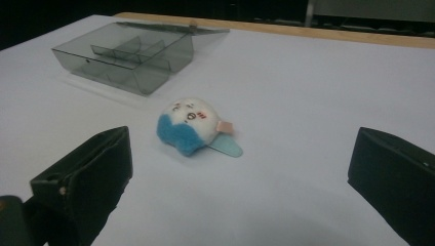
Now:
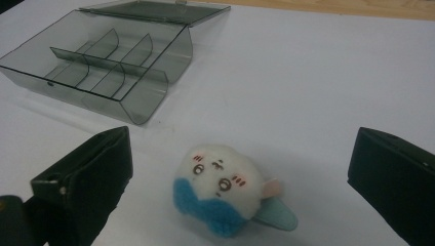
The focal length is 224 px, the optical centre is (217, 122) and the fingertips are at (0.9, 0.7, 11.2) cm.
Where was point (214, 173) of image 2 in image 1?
[186, 109]
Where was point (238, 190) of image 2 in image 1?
[200, 120]
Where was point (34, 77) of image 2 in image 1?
[76, 56]
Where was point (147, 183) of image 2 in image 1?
[141, 127]
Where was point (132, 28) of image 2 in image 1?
[152, 38]
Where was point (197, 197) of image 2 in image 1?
[171, 123]
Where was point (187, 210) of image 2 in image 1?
[164, 134]
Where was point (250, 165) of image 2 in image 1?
[211, 108]
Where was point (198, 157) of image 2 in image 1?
[178, 103]
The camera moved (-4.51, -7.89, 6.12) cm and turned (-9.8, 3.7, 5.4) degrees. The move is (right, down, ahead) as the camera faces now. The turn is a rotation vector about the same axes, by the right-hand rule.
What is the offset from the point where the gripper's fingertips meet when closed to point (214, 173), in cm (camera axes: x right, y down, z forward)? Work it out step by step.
In image 1: (186, 109)
Lens distortion: small
With the camera's turn undone = (186, 109) rotated by (9.8, -3.7, -5.4) degrees = (167, 73)
Shift in y = 73 - 173 = -100 px
Pixels from centre = 73 - 122 = -49 px
Depth = (focal length × move down - pixels from centre × move ahead) / shift = (224 × (-7.89) - (-49) × 6.12) / (-100) = (-1767.36 - (-299.88)) / (-100) = -1467.48 / (-100) = 14.7 cm
Right of the camera = (x - centre x) × depth / focal length = (214 - 217) × 14.7 / 224 = -0.2 cm
Down from the camera = (y - centre y) × depth / focal length = (173 - 122) × 14.7 / 224 = 3.3 cm
From the fingertips = (right, down, depth) - fingertips = (-0.2, 3.3, 14.7) - (0.9, 0.7, 11.2) = (-1.1, 2.6, 3.5) cm
Between the fingers? no
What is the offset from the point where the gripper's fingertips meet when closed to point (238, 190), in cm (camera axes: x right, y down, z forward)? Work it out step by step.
In image 1: (200, 120)
Lens distortion: small
With the camera's turn undone = (200, 120) rotated by (9.8, -3.7, -5.4) degrees = (183, 83)
Shift in y = 83 - 190 = -107 px
Pixels from centre = 83 - 122 = -39 px
Depth = (focal length × move down - pixels from centre × move ahead) / shift = (224 × (-7.89) - (-39) × 6.12) / (-107) = (-1767.36 - (-238.68)) / (-107) = -1528.68 / (-107) = 14.3 cm
Right of the camera = (x - centre x) × depth / focal length = (238 - 217) × 14.3 / 224 = 1.3 cm
Down from the camera = (y - centre y) × depth / focal length = (190 - 122) × 14.3 / 224 = 4.3 cm
From the fingertips = (right, down, depth) - fingertips = (1.3, 4.3, 14.3) - (0.9, 0.7, 11.2) = (0.4, 3.6, 3.1) cm
Between the fingers? no
